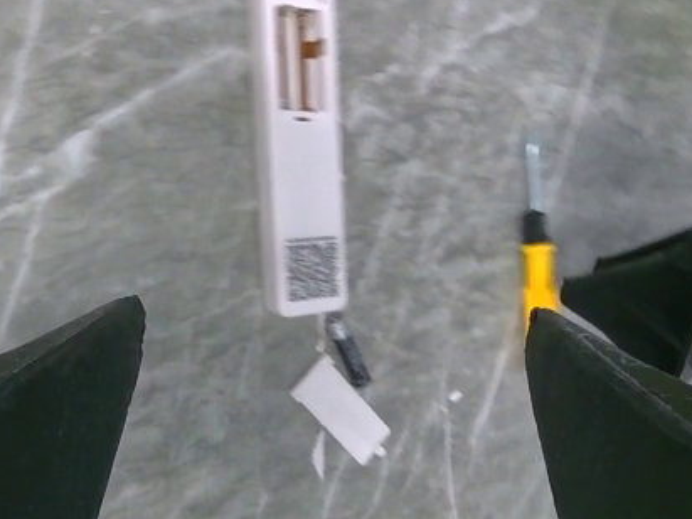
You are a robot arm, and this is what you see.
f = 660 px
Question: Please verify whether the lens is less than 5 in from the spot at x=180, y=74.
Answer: No

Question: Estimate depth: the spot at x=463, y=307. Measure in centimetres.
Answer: About 37.2 cm

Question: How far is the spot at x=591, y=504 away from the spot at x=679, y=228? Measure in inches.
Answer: About 16.3 in

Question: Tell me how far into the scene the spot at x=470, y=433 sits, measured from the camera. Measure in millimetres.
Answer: About 381 mm

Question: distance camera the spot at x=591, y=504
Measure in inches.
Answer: About 4.2 in

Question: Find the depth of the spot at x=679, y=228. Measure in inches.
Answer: About 18.3 in

